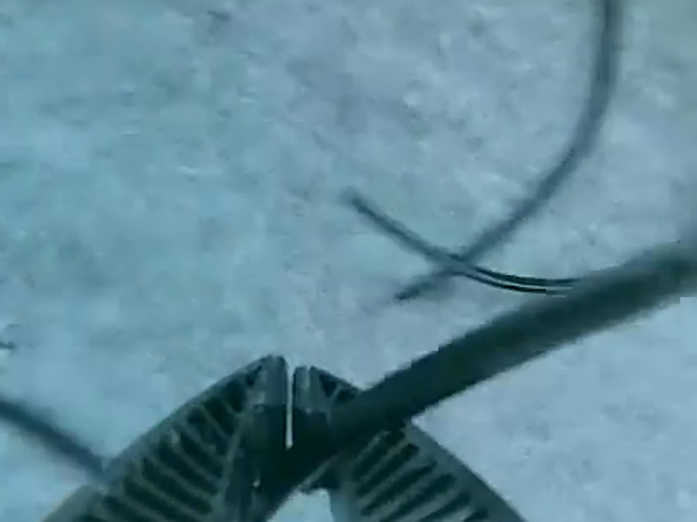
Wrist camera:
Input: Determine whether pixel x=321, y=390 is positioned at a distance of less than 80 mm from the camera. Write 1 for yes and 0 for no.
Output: 0
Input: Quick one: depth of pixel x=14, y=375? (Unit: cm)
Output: 22.5 cm
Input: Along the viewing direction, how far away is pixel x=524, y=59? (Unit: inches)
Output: 9.3 in
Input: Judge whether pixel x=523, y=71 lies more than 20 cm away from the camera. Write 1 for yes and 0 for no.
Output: 1
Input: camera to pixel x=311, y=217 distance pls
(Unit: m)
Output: 0.230 m
